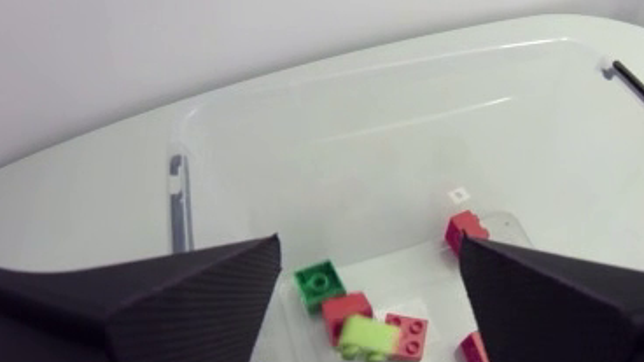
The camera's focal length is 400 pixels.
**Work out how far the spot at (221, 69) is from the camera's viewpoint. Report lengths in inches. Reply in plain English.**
In this image, the depth of the spot at (221, 69) is roughly 19.2 in.

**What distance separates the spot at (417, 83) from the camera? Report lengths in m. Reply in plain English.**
The depth of the spot at (417, 83) is 0.221 m.

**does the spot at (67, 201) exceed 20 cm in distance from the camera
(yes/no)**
Yes.

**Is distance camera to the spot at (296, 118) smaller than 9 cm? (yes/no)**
No.

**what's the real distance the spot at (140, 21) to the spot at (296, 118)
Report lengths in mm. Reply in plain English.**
The actual distance between the spot at (140, 21) and the spot at (296, 118) is close to 304 mm.

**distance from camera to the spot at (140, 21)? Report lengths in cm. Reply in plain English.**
The camera sees the spot at (140, 21) at a depth of 39.7 cm.

